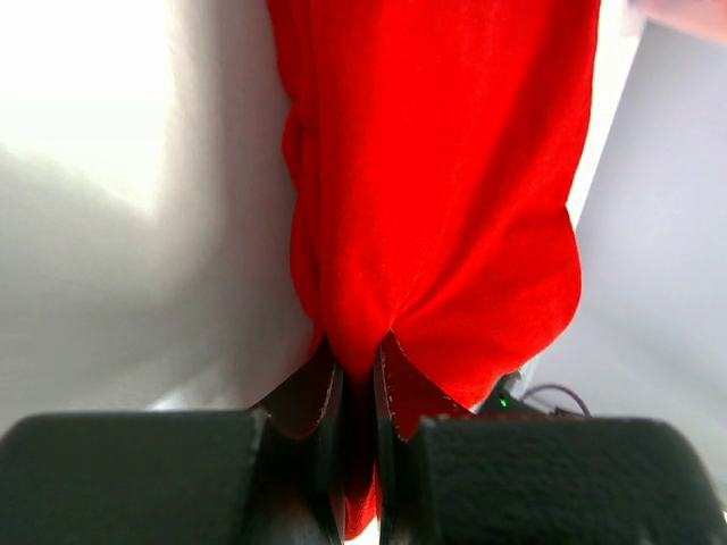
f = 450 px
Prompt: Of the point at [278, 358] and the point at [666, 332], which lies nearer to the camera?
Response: point at [278, 358]

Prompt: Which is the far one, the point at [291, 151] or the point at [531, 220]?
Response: point at [531, 220]

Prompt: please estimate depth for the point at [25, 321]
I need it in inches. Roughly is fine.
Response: 3

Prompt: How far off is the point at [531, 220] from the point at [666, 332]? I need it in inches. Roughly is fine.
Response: 26

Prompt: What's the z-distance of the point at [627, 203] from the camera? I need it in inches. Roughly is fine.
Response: 25

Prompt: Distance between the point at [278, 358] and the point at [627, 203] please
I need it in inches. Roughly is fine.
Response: 26

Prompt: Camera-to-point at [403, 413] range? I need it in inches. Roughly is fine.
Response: 3

